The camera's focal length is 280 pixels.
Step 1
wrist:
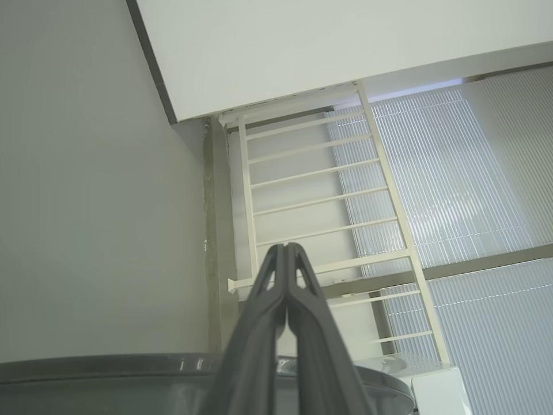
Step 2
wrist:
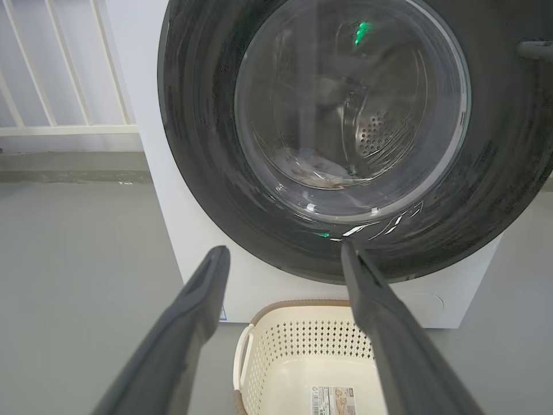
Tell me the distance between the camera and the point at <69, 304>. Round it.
Maybe 70 centimetres.

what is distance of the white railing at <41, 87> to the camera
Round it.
Roughly 101 centimetres.

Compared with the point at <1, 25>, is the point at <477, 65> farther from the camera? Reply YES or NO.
NO.

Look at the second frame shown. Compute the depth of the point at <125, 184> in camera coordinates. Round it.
Looks like 117 centimetres.

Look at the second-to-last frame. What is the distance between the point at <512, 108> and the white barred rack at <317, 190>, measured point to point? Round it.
I'd say 99 centimetres.

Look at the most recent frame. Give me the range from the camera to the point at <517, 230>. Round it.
86 centimetres, roughly.

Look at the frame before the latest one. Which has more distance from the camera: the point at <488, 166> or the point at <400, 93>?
The point at <400, 93>, it's more distant.

